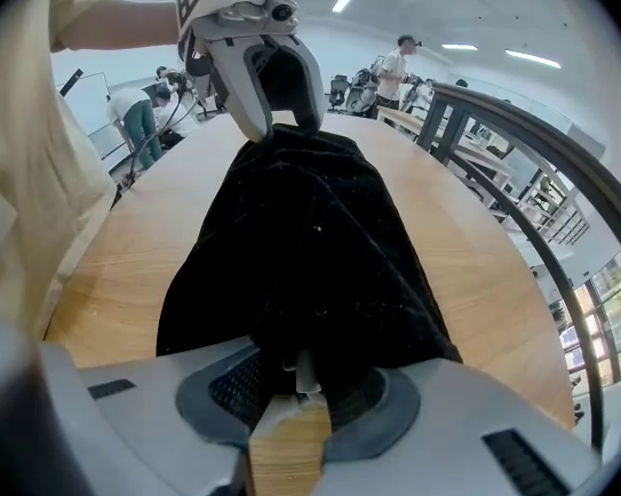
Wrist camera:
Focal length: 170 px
### does the point at (452,279) exceed 36 cm in distance from the camera
no

### distance from the point at (443,166) to the point at (426,146)? Answer in a sentence.
The straight-line distance between the point at (443,166) and the point at (426,146) is 30.3 cm.

### Please compare the point at (169,207) and the point at (211,132) and say which is nearer to the camera. Answer in a sentence.
Of the point at (211,132) and the point at (169,207), the one nearer the lens is the point at (169,207).

### Can you tell me which is farther away, the point at (201,161) or the point at (416,168)? Answer in a sentence.
Of the pair the point at (201,161) and the point at (416,168), the one farther out is the point at (416,168).

